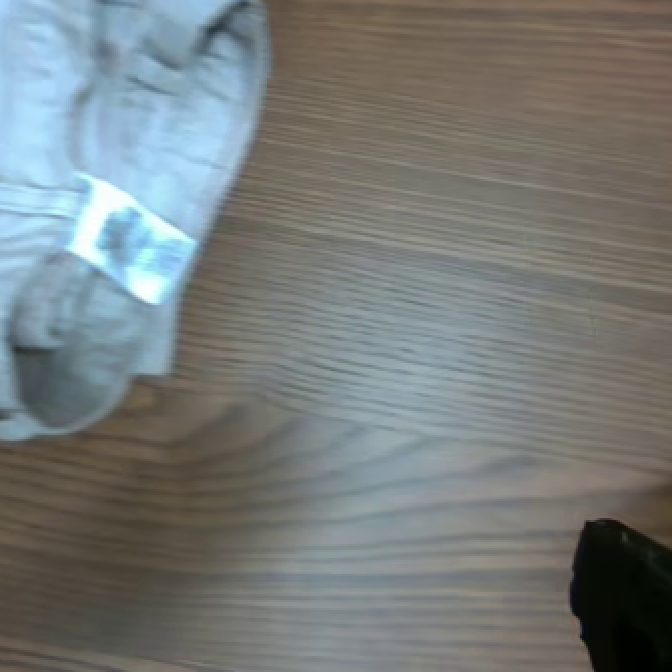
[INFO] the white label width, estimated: 36 mm
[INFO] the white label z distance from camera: 293 mm
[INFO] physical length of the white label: 50 mm
